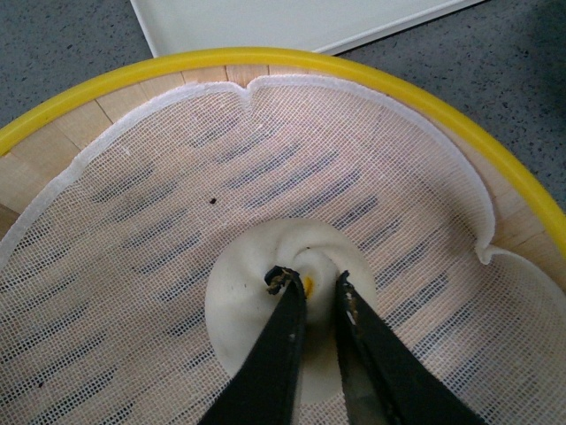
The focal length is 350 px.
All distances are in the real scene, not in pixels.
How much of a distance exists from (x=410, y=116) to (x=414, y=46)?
0.118m

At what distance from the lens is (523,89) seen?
0.203m

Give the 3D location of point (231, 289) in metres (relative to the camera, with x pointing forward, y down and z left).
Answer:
(0.104, 0.021, 0.015)

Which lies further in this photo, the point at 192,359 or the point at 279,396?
the point at 192,359

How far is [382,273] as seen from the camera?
5.32 inches

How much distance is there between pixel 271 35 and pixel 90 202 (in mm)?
155

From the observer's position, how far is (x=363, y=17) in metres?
0.230

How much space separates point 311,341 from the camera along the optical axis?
87 millimetres

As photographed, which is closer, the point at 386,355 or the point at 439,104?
the point at 386,355

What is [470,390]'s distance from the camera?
11.8cm

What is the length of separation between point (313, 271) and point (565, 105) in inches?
7.87

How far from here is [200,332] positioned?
0.127 metres

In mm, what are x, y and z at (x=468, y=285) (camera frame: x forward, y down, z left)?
(129, 25, -68)

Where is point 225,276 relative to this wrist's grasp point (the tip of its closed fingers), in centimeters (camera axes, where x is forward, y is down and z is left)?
(0.6, -0.3, 2.6)

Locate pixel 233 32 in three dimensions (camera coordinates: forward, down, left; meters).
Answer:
(0.229, -0.121, 0.032)

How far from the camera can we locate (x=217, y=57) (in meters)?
0.134

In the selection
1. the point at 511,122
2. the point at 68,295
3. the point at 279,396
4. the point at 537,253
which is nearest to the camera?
the point at 279,396

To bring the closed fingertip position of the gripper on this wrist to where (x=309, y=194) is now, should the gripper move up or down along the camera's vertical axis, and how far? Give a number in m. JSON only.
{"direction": "up", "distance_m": 0.031}

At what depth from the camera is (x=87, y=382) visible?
12.2 centimetres

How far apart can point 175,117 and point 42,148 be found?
0.051 metres

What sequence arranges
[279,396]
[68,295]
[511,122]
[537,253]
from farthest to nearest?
[511,122], [68,295], [537,253], [279,396]

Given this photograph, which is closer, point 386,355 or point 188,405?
point 386,355

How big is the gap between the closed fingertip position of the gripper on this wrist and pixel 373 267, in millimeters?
43

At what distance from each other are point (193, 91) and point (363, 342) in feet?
0.387

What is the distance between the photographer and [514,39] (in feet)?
0.720

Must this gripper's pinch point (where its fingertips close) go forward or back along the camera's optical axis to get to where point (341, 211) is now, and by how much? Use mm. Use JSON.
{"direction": "forward", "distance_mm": 44}

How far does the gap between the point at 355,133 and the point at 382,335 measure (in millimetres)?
95
